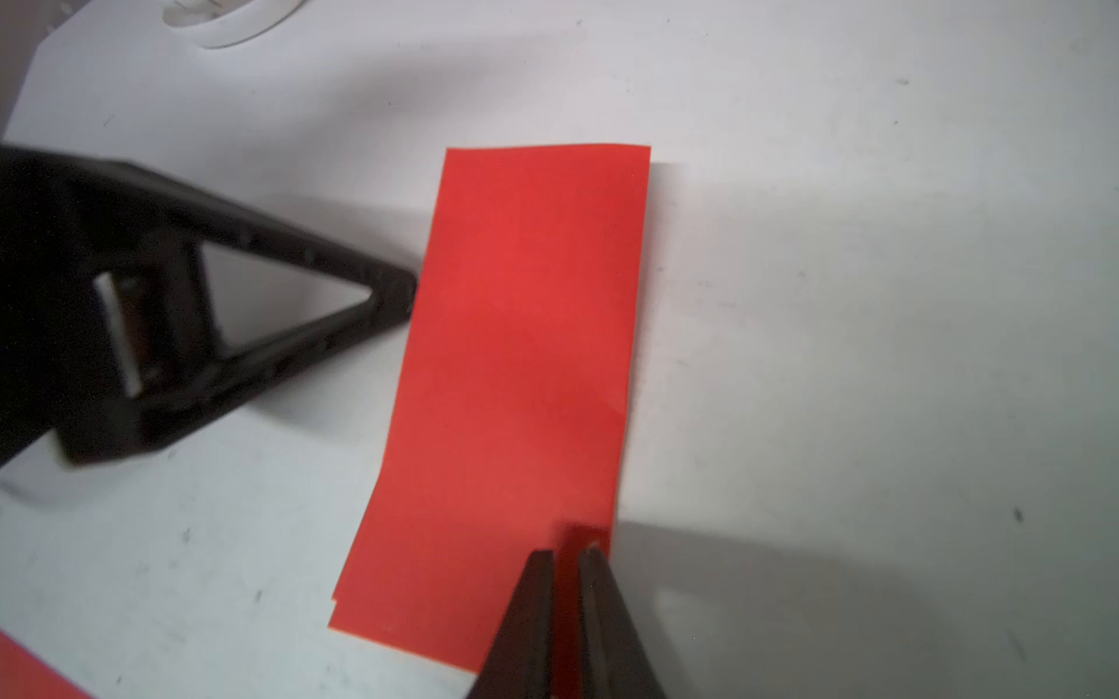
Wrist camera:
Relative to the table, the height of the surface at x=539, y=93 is zero millimetres.
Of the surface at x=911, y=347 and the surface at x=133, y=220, the surface at x=911, y=347 is lower.
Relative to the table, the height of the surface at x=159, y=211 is sixty-one millimetres.
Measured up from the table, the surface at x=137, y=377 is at forty-four millimetres.
